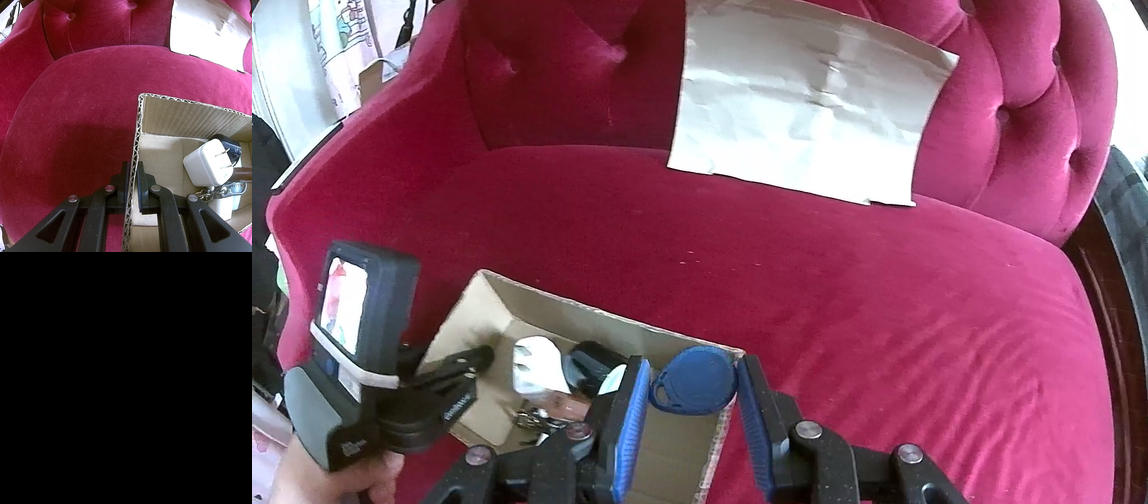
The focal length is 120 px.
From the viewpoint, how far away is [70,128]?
203 millimetres

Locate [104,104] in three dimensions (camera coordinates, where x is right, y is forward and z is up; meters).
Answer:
(-0.041, 0.218, 0.040)

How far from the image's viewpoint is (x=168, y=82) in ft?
0.76

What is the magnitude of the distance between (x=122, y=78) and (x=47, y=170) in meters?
0.24

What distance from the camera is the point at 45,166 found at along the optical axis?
174 millimetres

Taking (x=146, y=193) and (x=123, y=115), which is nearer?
(x=146, y=193)

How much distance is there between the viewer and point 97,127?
0.20 meters

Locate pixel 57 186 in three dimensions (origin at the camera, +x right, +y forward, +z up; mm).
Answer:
(-117, 157, -99)

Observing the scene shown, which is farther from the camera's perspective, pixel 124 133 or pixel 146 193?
pixel 124 133

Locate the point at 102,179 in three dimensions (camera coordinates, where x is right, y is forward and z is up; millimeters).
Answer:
(-35, 159, -78)

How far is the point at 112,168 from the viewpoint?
6.54 inches

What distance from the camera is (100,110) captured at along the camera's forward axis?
0.21m

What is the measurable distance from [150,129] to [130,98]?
0.256 ft

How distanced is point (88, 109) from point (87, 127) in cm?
3.8

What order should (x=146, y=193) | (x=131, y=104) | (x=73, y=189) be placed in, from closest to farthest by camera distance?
(x=146, y=193), (x=73, y=189), (x=131, y=104)

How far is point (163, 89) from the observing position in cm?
22.2

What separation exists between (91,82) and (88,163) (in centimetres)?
17.9

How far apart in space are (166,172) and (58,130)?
205mm

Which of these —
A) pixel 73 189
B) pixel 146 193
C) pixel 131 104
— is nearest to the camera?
pixel 146 193

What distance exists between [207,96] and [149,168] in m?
0.20

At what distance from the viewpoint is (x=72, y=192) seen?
0.15 metres

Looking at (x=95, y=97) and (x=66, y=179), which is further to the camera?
(x=95, y=97)

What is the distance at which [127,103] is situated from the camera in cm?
21.3
